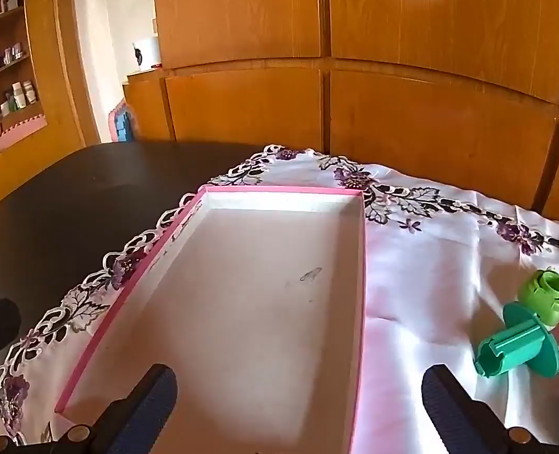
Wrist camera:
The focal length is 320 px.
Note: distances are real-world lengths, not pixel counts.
Report the point-to-point distance between the spot at column 278, row 398 and the spot at column 219, row 251.
Answer: 17 cm
Report the point-to-point distance between the spot at column 71, row 123 and the spot at column 447, row 429.
Answer: 208 cm
Report the point-to-point distance between the spot at column 299, row 202 and the spot at column 163, row 195.
Answer: 22 cm
From this vantage point, how far off is the spot at column 299, row 202?
Answer: 36 cm
Is the spot at column 278, row 398 nearer the camera than the spot at column 219, row 251 is? Return a boolean.
Answer: True
How far off is the spot at column 447, row 429 from whoever took this picture?
Answer: 7 cm
